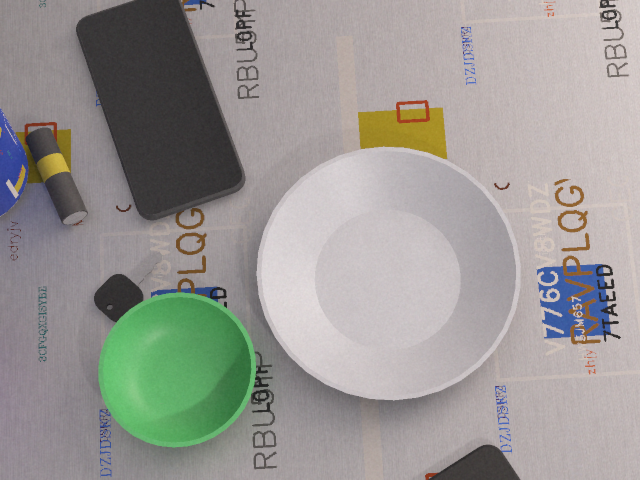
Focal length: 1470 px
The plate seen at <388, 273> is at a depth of 951 millimetres.
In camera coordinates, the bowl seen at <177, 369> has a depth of 934 millimetres.
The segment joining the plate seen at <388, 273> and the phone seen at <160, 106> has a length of 191 millimetres.
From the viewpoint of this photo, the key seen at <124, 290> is 951 millimetres away.
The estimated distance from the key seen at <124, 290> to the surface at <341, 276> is 141 millimetres.
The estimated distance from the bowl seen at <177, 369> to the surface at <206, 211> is 109 millimetres.
